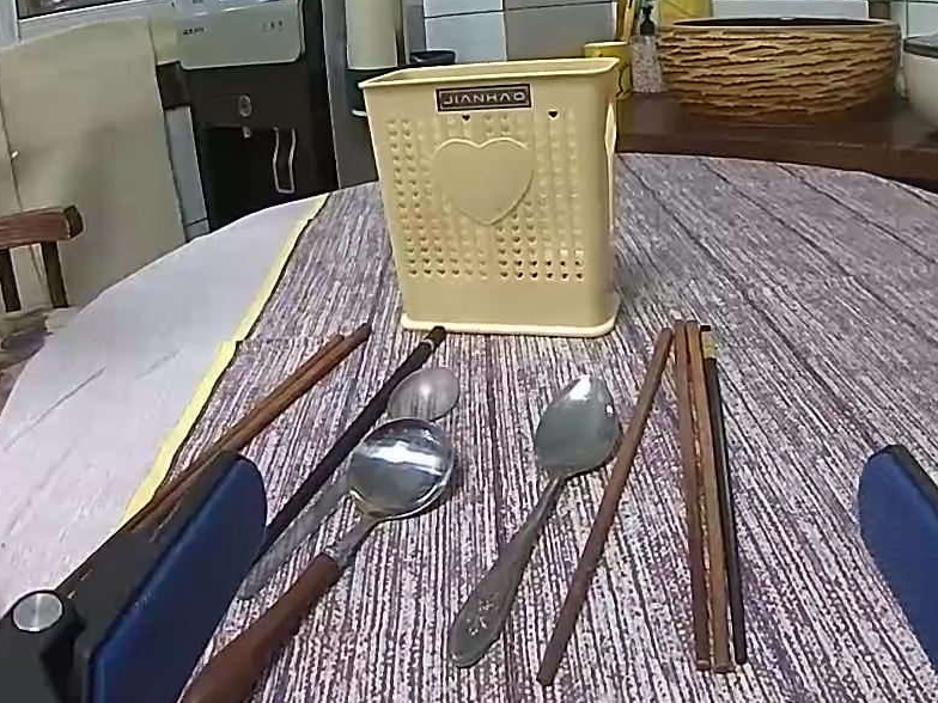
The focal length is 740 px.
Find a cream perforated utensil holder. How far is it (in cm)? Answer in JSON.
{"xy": [493, 159], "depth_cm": 39.8}
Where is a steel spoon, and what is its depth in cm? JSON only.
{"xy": [579, 429], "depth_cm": 31.2}
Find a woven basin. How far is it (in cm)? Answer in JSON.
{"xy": [745, 67], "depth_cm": 93.9}
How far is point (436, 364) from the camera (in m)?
0.41
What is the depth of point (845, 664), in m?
0.19
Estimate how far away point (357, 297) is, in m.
0.50
